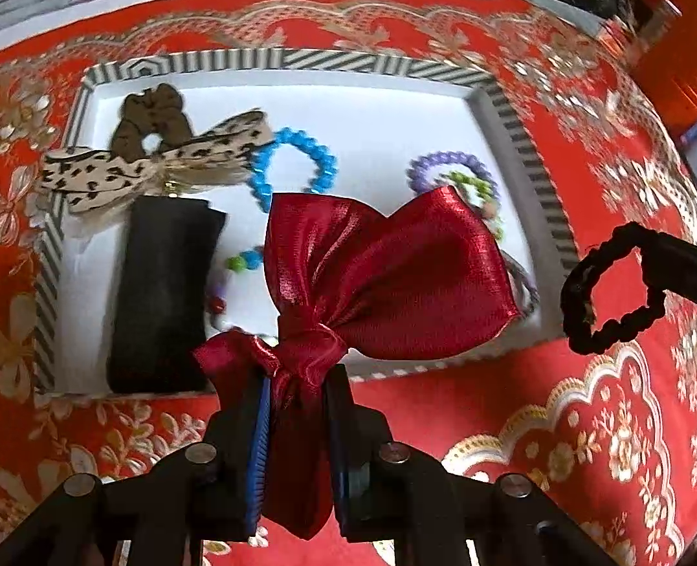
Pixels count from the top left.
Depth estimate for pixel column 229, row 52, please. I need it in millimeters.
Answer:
238mm
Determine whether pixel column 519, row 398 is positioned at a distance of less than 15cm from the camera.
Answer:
no
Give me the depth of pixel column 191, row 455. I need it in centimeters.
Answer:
7.5cm
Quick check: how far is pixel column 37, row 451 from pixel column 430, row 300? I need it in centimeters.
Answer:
21.8cm
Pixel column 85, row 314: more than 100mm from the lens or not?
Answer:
yes
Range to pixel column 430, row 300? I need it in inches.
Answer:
4.2in
